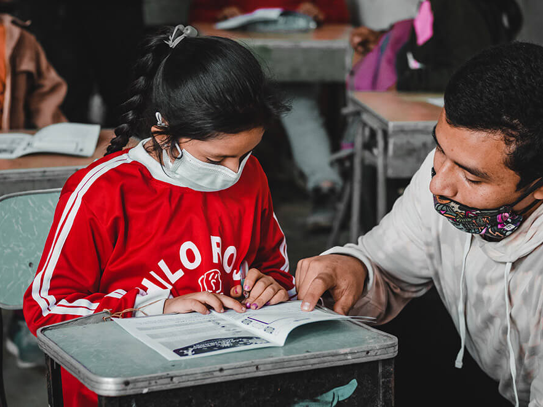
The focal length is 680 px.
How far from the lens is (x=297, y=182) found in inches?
201

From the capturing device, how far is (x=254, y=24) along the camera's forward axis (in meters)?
4.14

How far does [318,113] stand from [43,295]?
3.40m

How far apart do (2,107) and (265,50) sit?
157 cm

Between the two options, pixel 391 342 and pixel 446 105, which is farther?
pixel 446 105

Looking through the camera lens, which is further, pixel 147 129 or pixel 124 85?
pixel 124 85

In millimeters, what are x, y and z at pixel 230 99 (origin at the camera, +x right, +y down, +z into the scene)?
(-80, -203, 1330)

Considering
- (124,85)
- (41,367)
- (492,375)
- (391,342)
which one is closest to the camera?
(391,342)

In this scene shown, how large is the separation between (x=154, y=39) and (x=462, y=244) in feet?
2.61

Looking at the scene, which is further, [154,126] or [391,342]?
[154,126]

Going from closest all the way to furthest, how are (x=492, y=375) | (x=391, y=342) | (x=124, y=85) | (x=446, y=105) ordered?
(x=391, y=342) → (x=446, y=105) → (x=492, y=375) → (x=124, y=85)

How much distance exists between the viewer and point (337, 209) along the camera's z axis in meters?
3.85

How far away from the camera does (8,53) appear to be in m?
2.61

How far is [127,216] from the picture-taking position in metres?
1.38

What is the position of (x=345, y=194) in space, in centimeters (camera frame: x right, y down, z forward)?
(38, -5, 349)

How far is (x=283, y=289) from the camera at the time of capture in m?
1.30

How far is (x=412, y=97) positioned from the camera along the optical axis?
281cm

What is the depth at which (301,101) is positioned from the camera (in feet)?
14.6

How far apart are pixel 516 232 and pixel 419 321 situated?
438 millimetres

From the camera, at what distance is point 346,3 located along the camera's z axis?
17.9ft

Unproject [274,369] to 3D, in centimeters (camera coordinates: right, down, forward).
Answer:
(0, 23, 94)

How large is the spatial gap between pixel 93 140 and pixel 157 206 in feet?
2.98

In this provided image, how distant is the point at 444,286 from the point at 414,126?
903 mm
